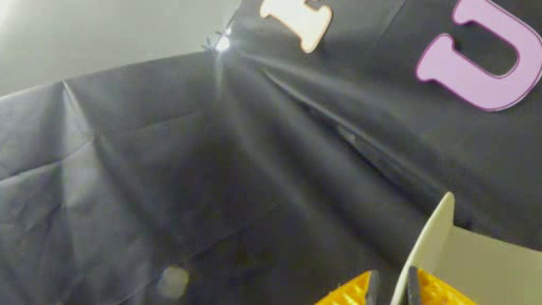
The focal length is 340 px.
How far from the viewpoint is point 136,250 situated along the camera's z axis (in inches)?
33.90

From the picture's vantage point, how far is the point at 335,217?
1011 millimetres

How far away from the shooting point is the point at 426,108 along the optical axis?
0.954 metres

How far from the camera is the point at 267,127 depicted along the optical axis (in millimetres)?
1234

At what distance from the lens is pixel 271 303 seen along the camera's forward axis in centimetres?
80.8

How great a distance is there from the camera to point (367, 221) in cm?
100.4

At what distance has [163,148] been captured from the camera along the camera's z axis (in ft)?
3.669

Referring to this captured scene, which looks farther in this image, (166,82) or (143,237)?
(166,82)

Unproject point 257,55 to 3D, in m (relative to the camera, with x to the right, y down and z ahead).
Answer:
(-0.078, -0.463, 1.422)

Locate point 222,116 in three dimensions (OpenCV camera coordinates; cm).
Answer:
(-18.2, -14.6, 125.3)

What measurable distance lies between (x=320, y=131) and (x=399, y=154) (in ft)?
0.957

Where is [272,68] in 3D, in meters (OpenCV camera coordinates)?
(-0.009, -0.382, 1.370)

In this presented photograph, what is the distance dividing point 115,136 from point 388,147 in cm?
94.3

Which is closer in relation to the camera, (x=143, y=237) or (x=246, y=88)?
(x=143, y=237)

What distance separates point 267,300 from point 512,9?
1071mm

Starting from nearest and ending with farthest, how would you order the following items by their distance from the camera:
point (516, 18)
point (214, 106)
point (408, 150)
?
1. point (516, 18)
2. point (408, 150)
3. point (214, 106)

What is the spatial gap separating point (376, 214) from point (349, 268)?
8.95 inches

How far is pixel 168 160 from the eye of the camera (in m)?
1.094

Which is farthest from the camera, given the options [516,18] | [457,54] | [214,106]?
[214,106]

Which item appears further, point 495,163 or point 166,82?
point 166,82

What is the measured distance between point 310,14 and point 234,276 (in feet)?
3.262

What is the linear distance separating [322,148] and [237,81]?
504mm

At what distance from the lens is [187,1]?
1.424 m
